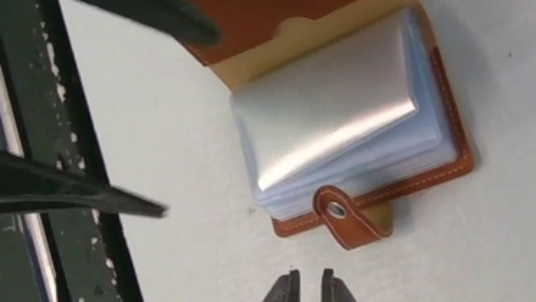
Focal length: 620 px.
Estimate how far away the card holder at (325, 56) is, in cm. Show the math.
Real size ≈ 10.0 cm
Edges: (232, 105), (428, 18)
Size in the image = √((428 − 232)² + (105 − 18)²) = 214 px
Distance from the camera = focal length × real size / size in the image = 620 × 10.0 / 214 = 29.0 cm
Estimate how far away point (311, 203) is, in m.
0.29
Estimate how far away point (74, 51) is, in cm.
37.7
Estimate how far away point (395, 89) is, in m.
0.25
